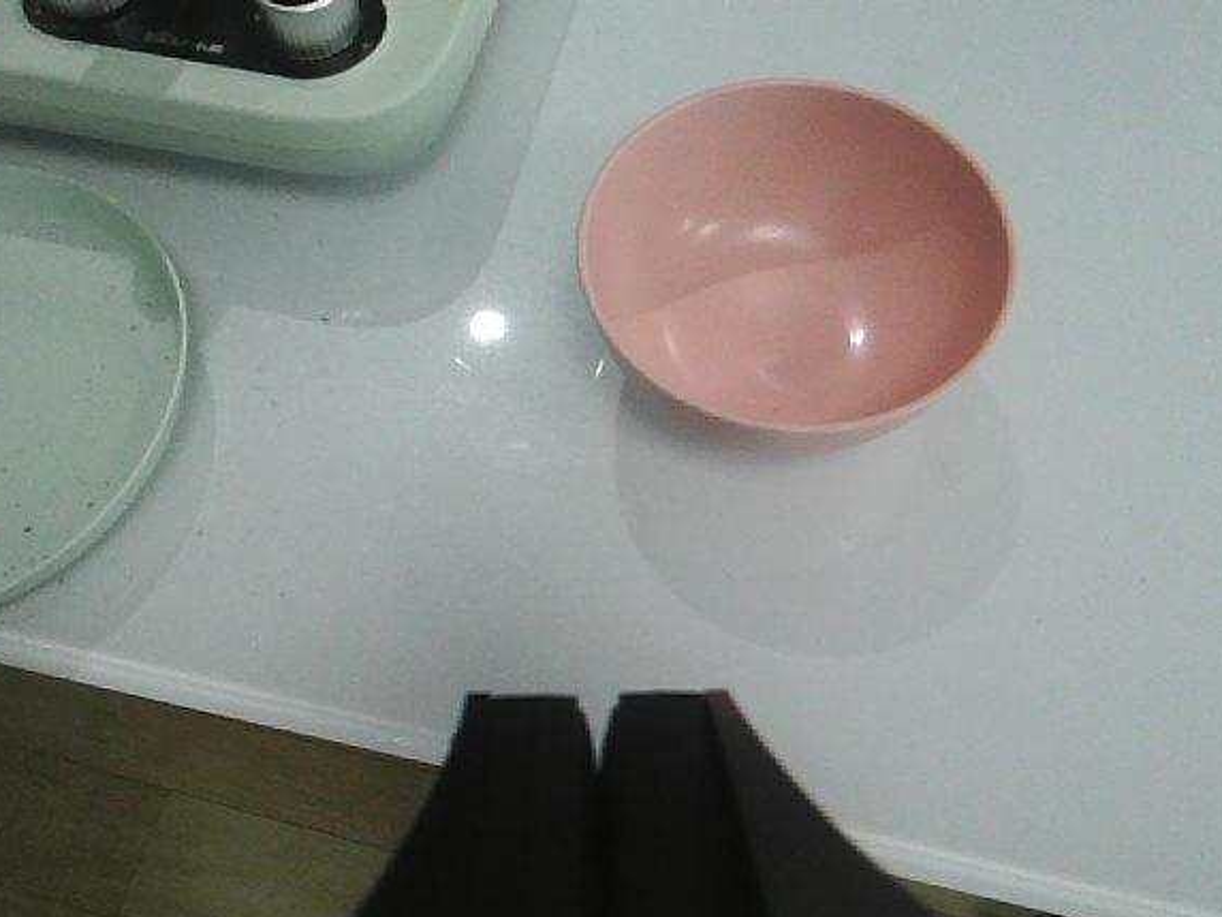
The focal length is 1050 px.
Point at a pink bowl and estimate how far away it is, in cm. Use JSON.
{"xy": [795, 255], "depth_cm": 38.0}
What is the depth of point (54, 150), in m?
0.430
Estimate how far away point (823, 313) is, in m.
0.371
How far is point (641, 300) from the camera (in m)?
0.373
